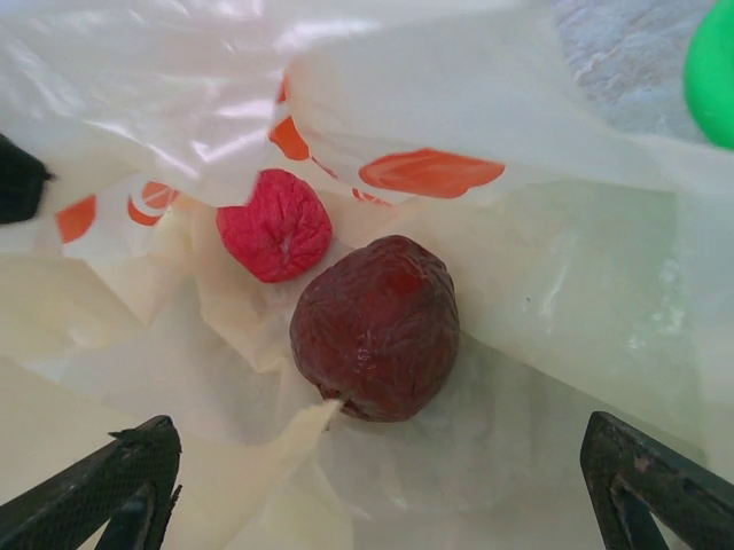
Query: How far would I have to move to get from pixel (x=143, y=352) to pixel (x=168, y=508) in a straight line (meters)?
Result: About 0.246 meters, straight-line.
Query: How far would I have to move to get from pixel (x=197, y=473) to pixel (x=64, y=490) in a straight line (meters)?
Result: About 0.190 meters, straight-line.
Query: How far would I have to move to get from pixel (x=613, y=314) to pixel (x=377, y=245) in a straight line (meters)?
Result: About 0.115 meters, straight-line.
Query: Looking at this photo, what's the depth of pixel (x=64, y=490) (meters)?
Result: Depth: 0.063 meters.
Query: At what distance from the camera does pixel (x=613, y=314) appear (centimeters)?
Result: Looks like 21.0 centimeters.
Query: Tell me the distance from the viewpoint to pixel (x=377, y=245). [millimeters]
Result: I'd estimate 207 millimeters.
